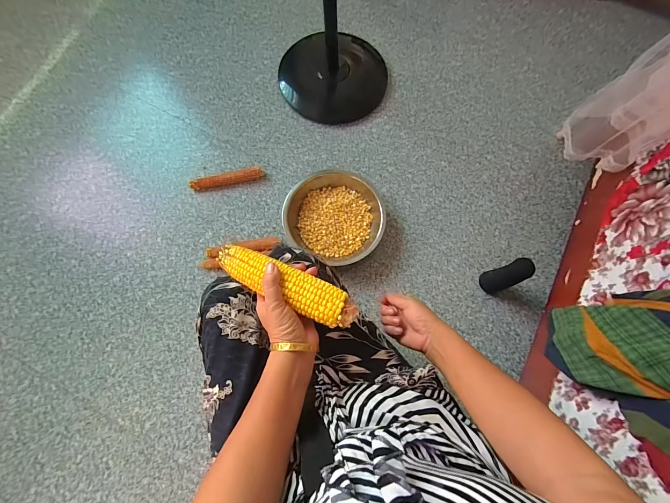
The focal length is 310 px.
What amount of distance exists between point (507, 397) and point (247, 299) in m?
0.352

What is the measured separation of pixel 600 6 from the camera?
4.164ft

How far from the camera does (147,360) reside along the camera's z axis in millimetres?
821

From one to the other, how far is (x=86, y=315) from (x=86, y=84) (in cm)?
81.9

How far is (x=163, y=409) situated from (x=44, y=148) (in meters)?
0.918

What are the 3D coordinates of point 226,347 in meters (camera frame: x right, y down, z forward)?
(-0.147, 0.130, 0.422)

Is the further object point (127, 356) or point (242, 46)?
point (242, 46)

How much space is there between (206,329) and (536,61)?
142.2 cm

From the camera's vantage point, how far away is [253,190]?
971 mm

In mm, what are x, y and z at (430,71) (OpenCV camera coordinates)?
(342, -646, 1122)

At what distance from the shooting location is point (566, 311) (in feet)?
1.877

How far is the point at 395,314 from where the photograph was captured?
502mm

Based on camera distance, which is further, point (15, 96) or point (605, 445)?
point (15, 96)

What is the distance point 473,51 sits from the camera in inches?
45.46

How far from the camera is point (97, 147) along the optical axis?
1.005 m

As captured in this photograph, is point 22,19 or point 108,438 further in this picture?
point 22,19

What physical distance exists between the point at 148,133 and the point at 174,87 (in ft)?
0.634

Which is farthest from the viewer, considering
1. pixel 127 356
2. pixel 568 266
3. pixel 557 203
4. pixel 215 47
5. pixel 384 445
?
pixel 215 47

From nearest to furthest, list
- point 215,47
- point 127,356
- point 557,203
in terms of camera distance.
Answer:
point 127,356, point 557,203, point 215,47

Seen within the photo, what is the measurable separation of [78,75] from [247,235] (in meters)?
0.879

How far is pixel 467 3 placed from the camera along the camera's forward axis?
1.208m

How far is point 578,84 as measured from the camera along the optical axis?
3.682ft

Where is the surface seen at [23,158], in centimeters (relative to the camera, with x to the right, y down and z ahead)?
(-99.2, -29.5, 99.7)
